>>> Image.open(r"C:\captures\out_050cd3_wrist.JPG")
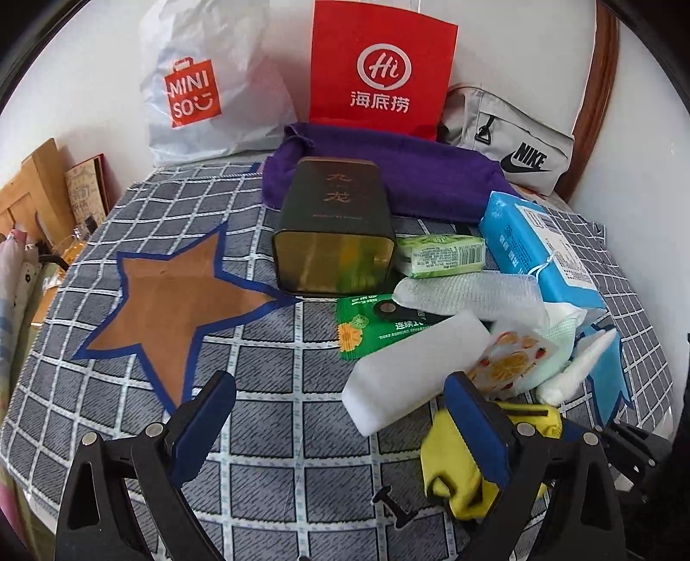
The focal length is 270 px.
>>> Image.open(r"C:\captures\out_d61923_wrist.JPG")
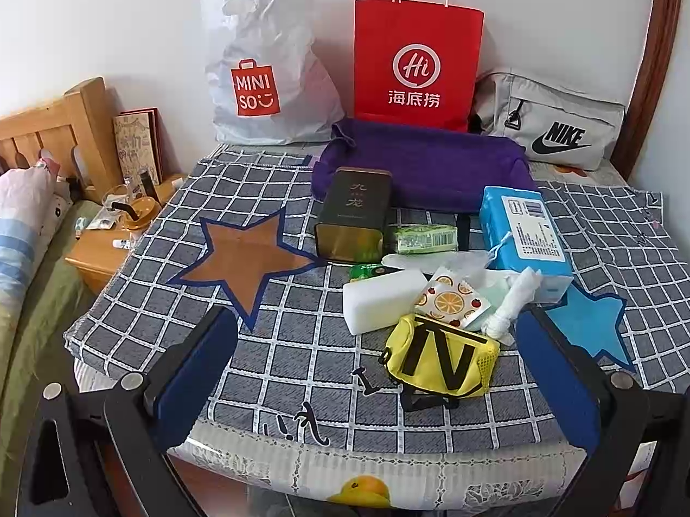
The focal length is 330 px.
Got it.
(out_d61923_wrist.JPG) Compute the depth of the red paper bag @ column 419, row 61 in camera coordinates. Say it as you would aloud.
five hundred forty-nine millimetres
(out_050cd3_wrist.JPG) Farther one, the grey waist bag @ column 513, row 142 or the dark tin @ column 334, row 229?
the grey waist bag
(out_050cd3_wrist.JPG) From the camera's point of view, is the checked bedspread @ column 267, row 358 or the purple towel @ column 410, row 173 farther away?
the purple towel
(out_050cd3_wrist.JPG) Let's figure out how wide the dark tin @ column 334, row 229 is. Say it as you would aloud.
seventy-three millimetres
